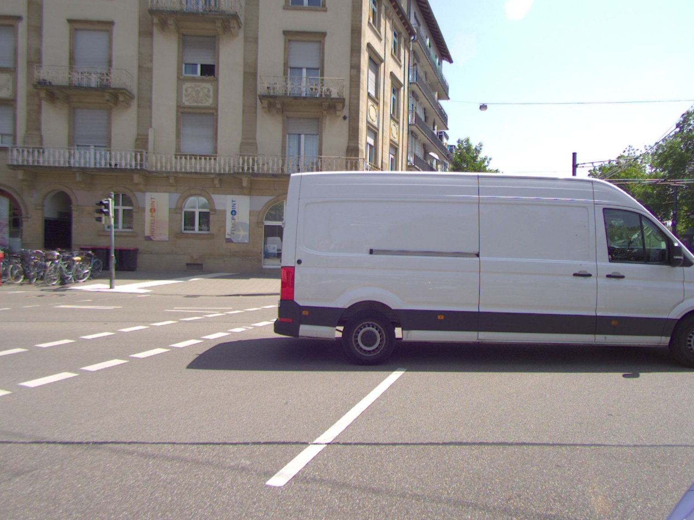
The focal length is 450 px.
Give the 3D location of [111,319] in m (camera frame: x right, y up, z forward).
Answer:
(-4.85, -1.18, 9.40)

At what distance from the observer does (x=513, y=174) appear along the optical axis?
19.7ft

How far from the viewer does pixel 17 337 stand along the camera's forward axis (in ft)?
24.6

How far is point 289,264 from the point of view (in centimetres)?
598

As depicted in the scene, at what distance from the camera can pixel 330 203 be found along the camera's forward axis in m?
6.01

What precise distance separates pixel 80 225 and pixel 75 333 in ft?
52.3

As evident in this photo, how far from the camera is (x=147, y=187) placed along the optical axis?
70.5 ft

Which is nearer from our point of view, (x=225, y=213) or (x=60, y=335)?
(x=60, y=335)

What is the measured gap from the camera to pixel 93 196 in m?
21.4

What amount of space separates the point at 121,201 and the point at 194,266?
7840 mm

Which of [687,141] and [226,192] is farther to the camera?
[687,141]

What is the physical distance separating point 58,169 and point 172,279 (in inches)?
298

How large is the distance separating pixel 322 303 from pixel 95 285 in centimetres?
1388

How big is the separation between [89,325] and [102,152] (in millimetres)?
14653

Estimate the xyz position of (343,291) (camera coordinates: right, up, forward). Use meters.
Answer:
(-0.04, -0.39, 5.91)

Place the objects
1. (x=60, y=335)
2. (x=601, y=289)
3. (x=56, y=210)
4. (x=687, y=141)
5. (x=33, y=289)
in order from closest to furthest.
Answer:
1. (x=601, y=289)
2. (x=60, y=335)
3. (x=33, y=289)
4. (x=56, y=210)
5. (x=687, y=141)

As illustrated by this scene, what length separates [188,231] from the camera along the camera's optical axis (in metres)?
21.8

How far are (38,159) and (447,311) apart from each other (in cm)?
2170

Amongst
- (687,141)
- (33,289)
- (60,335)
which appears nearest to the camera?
(60,335)

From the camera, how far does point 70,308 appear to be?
447 inches

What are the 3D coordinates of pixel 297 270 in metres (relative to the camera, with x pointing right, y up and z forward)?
(-0.65, -0.13, 5.96)

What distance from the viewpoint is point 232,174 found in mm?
21088

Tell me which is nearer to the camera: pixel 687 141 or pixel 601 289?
pixel 601 289
